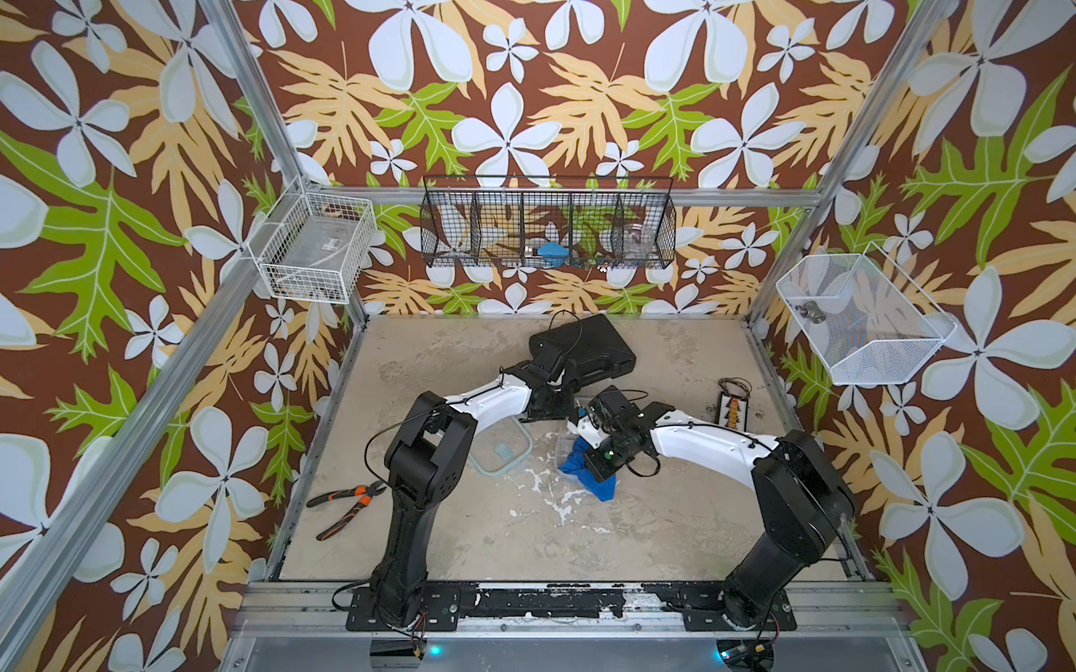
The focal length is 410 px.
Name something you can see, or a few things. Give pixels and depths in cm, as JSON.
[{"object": "white wire basket", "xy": [318, 246], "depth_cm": 87.0}, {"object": "blue item in basket", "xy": [553, 253], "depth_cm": 95.6}, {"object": "white mesh basket", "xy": [877, 327], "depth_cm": 80.7}, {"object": "black plastic tool case", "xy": [580, 351], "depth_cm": 106.1}, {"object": "black base mounting rail", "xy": [699, 610], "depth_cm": 75.3}]
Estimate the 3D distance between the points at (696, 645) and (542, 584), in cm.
29.1
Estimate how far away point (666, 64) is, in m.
0.76
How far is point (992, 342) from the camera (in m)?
0.60
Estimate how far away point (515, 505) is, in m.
0.88
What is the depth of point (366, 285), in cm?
118.1
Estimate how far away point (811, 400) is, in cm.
101.4
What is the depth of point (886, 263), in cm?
78.7
